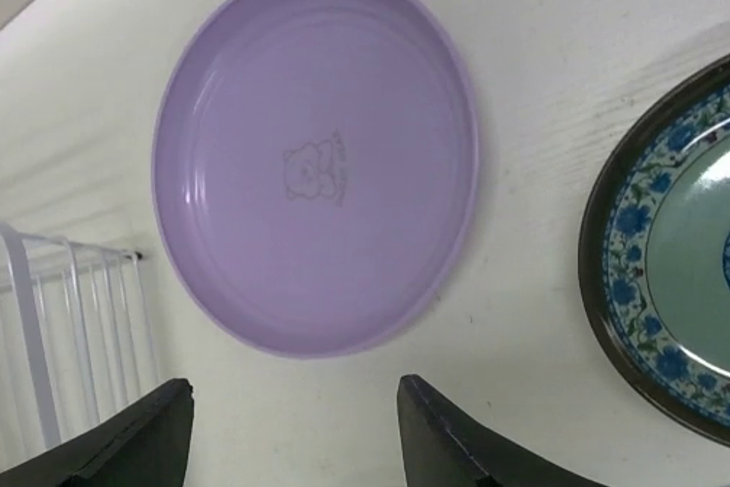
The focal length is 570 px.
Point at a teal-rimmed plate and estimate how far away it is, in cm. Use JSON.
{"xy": [677, 247], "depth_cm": 22.5}
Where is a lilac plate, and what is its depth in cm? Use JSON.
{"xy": [316, 145], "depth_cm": 31.5}
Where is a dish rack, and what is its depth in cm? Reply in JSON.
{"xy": [0, 339], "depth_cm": 49.7}
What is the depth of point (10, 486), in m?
0.080
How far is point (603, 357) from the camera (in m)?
0.256
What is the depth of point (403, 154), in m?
0.291
